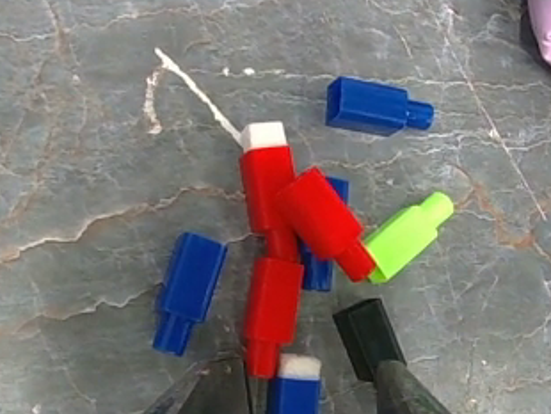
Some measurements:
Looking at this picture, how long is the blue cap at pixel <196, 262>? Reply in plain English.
3.3 cm end to end.
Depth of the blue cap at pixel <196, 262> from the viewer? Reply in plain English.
It's 18.9 cm away.
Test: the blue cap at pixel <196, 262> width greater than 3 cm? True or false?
false
